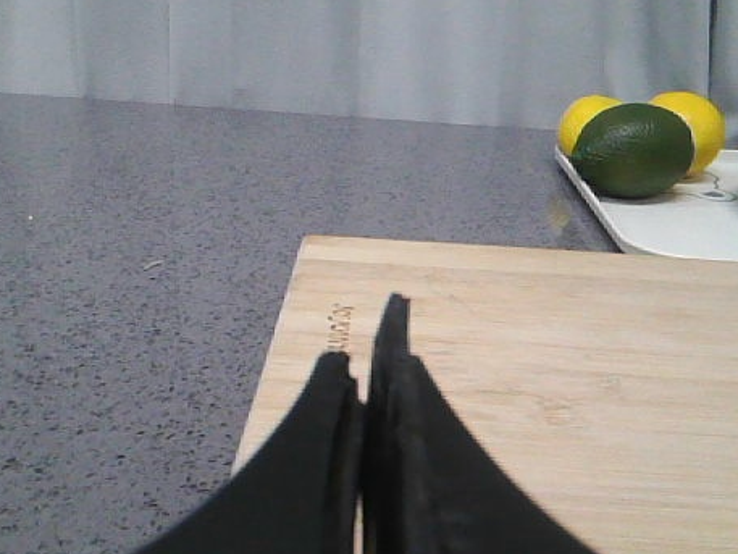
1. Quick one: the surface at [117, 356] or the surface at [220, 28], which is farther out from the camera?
The surface at [220, 28] is deeper.
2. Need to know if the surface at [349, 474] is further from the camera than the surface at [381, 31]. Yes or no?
No.
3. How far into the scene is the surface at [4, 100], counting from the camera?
Maybe 76.0 centimeters.
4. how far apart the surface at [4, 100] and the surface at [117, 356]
Roughly 53.7 centimeters.
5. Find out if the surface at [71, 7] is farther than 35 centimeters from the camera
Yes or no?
Yes.
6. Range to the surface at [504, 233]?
It's about 48.9 centimeters away.
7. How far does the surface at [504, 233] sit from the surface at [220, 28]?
They're about 39.8 centimeters apart.
